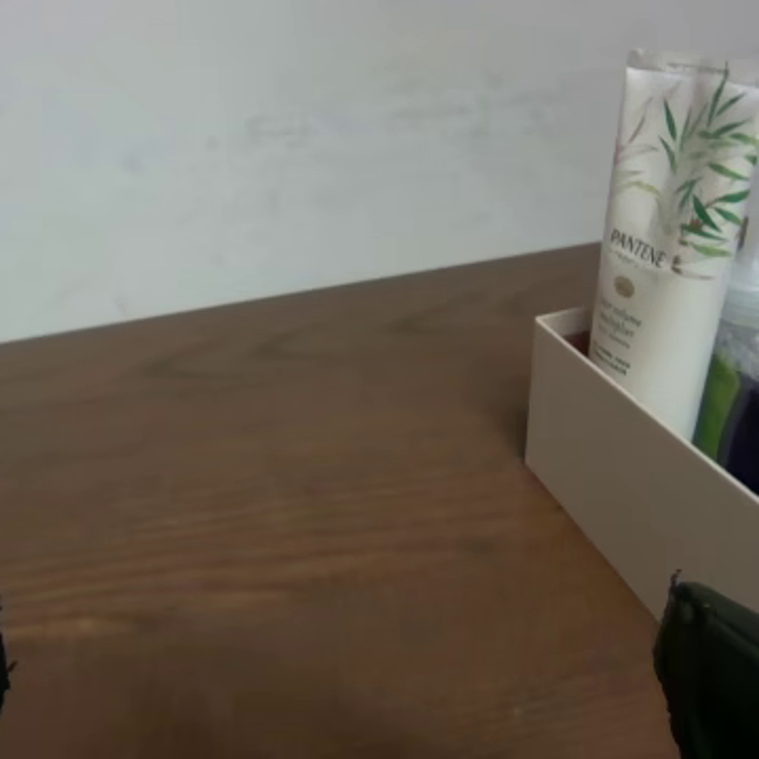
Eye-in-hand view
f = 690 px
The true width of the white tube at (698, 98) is 5.2 centimeters.
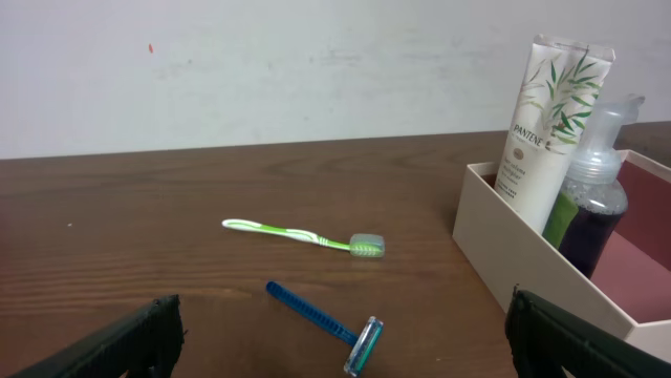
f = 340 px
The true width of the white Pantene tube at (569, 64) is 5.2 centimeters.
